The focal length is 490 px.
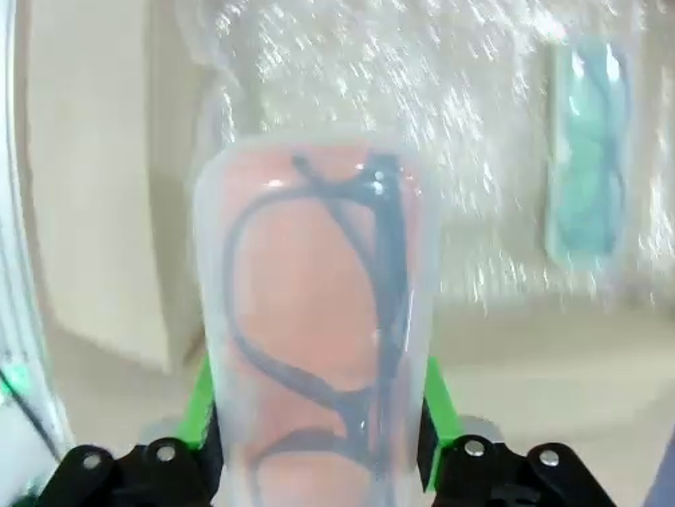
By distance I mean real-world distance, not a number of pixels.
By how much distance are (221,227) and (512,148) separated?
251 millimetres

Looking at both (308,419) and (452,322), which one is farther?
(452,322)

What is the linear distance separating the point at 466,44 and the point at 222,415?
273 mm

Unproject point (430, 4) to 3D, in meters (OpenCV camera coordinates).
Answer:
(0.060, -0.164, 0.286)

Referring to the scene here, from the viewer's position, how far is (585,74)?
0.279 m

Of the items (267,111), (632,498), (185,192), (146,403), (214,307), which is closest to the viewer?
(214,307)

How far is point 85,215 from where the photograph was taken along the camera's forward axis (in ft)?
0.810

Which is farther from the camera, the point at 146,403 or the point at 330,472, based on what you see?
the point at 146,403

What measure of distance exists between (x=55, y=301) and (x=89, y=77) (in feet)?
0.495

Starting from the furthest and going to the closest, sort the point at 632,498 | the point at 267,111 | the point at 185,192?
the point at 632,498
the point at 267,111
the point at 185,192

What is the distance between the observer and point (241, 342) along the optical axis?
4.95 inches

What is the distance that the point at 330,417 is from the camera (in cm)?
12.9

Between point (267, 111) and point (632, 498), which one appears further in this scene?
point (632, 498)

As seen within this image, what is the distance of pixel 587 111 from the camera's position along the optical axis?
11.17 inches

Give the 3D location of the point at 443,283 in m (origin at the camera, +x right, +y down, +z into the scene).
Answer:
(0.074, 0.021, 0.332)

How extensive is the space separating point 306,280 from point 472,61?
24.1cm

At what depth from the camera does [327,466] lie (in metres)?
0.133

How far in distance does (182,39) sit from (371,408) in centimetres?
21.7

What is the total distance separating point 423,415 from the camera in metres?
0.131

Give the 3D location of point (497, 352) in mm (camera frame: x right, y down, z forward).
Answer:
(96, 59, 277)

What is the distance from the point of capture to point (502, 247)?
12.93 inches

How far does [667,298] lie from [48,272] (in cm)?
44.6

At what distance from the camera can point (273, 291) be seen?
12.3cm
